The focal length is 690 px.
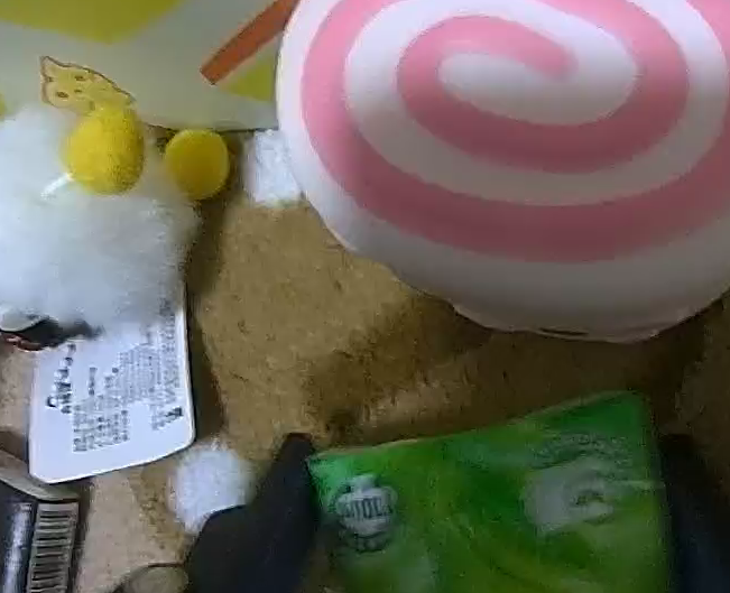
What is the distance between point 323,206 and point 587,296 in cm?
3.8

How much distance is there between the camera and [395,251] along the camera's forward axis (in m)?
0.090

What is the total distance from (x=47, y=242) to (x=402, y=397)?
0.246 feet

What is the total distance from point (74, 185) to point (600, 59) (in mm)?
94

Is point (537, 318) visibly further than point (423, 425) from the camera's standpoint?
No

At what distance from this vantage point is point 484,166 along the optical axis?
0.085 m

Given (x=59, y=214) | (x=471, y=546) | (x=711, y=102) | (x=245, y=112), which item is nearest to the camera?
(x=711, y=102)

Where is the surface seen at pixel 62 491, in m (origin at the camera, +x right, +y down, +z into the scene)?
(-0.075, 0.047, 0.152)

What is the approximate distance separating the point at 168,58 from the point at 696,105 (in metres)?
0.094

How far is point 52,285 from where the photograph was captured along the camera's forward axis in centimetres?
12.3

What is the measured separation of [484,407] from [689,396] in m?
0.038

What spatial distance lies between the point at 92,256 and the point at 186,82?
1.54 inches

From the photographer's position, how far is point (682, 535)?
86 millimetres

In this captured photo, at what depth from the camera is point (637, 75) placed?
0.261 ft

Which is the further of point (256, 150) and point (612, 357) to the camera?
point (256, 150)

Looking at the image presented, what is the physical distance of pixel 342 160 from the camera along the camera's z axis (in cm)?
9.3

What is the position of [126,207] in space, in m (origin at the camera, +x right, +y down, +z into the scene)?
(-0.046, -0.016, 0.126)

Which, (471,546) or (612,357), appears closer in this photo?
(471,546)

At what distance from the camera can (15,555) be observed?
139 millimetres

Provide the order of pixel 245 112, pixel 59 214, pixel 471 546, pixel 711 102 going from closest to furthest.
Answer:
pixel 711 102 → pixel 471 546 → pixel 59 214 → pixel 245 112

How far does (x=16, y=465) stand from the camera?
156 millimetres

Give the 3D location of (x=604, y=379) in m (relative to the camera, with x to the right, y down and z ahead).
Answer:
(0.044, 0.016, 0.122)

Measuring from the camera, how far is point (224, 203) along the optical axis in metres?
0.157
